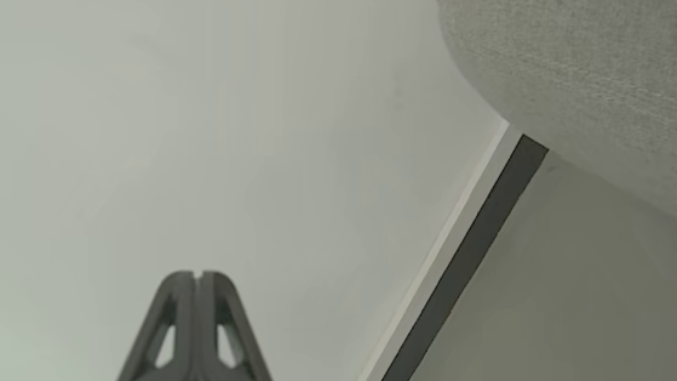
Could you tell me how far apart point (356, 178) and point (658, 159) really are in mm? A rough figure will do. Number only. 451
Which is closer to the camera if you compare point (18, 214) and point (487, 175)? point (18, 214)
depth of point (219, 85)
(Unit: mm) A rough figure will do. Number only. 621
How far are point (448, 327) and point (18, 214) from each other in mm? A rough figure will do. Number only. 577
